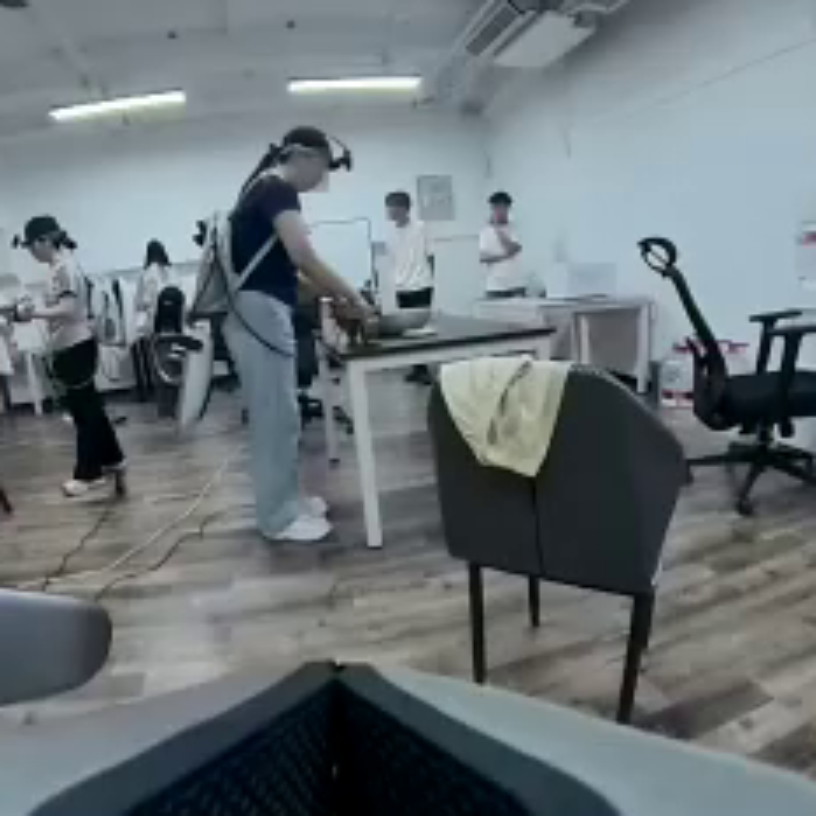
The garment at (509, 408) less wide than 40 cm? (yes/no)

yes

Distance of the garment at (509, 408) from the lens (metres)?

0.734 m

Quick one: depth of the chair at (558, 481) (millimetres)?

766 mm

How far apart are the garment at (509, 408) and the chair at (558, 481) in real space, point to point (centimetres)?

14.7 cm

